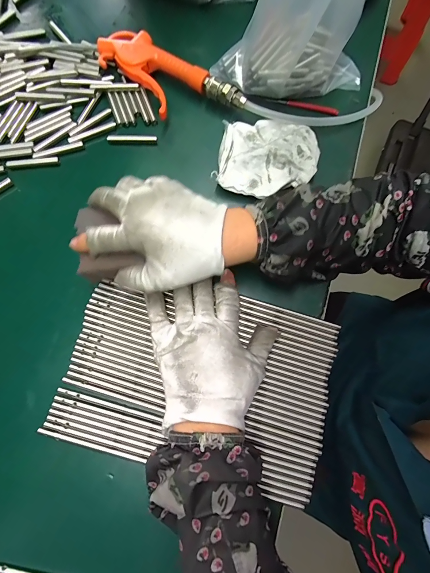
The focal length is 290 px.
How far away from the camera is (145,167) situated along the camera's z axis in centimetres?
35.4

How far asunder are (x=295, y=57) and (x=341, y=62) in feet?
0.33

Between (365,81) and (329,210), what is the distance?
245 mm

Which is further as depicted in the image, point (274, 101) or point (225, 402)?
point (274, 101)

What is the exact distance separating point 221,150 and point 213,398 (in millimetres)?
272

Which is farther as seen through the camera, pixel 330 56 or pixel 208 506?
pixel 330 56

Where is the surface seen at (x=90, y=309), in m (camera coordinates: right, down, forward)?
(-0.127, 0.023, 0.295)

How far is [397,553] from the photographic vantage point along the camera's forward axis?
7.84 inches

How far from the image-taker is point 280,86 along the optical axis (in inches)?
13.18

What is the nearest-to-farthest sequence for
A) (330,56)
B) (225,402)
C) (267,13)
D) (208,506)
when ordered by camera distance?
(208,506)
(225,402)
(267,13)
(330,56)

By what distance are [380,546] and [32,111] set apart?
54.6cm

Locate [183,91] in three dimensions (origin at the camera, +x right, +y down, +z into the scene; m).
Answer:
(-0.039, -0.242, 0.359)

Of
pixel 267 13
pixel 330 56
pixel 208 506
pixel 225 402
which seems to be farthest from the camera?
pixel 330 56

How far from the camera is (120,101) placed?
355 mm

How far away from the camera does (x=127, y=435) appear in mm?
269

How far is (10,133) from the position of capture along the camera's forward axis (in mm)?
342

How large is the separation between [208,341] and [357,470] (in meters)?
0.17

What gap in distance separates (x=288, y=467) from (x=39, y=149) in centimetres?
42.9

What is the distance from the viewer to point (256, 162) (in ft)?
1.05

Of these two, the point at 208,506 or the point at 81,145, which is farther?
the point at 81,145

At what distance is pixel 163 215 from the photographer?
0.777 feet

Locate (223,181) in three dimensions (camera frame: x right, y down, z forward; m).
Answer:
(0.009, -0.115, 0.318)

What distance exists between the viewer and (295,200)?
0.25 metres
